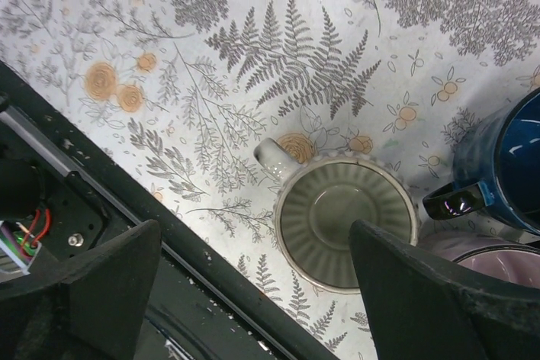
Looking from the camera, where would a wedge on the ribbed grey-white ceramic mug near <339, 190> stop it from drifting sideways into the mauve mug near <510, 261>, right or left?
Answer: Right
From the viewpoint of someone looking back toward the camera, is the mauve mug near <510, 261> on their right or left?
Answer: Left
If I tell the robot to shift its gripper rightward in the camera frame, will that help it reach the ribbed grey-white ceramic mug near <339, 190>?
Answer: Yes
If a loop walks image rows from top to bottom, which of the mauve mug near <510, 261> or the navy mug near <515, 159> does it hit first?
Answer: The navy mug
